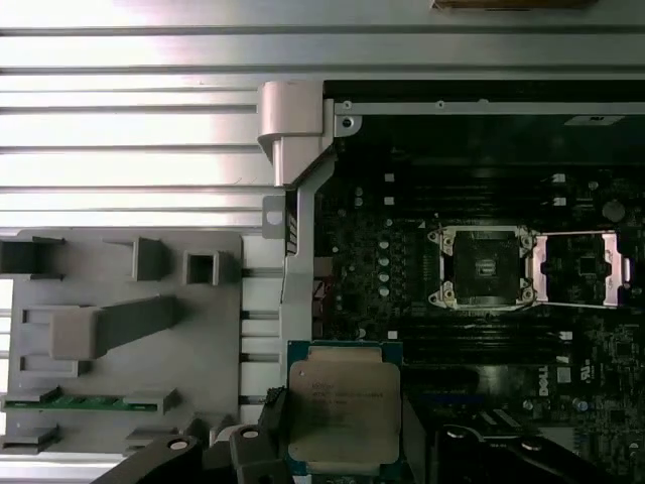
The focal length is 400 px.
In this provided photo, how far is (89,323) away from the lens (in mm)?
234

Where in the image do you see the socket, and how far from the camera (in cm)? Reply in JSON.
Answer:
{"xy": [483, 264], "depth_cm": 35.2}

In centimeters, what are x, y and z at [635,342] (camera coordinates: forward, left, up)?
(35.0, -27.9, -8.5)

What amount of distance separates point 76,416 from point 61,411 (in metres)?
0.014

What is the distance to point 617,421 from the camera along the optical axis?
346 millimetres

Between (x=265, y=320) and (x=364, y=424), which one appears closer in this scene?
(x=364, y=424)

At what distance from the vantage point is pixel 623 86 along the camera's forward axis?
0.210 metres

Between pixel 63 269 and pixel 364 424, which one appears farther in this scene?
pixel 63 269

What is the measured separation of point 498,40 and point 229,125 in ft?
0.902

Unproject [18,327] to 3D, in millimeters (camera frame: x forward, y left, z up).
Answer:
(374, 285, -77)

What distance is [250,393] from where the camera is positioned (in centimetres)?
37.3

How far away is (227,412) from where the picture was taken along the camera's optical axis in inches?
14.47

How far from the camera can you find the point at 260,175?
384 millimetres

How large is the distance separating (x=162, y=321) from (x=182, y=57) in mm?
255

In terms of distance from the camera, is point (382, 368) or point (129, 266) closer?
point (382, 368)

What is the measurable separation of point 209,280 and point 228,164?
11.3cm

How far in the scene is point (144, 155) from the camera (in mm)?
388

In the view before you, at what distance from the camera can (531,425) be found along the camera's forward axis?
0.348 meters

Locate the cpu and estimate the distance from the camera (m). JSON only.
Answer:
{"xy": [345, 404], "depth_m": 0.151}
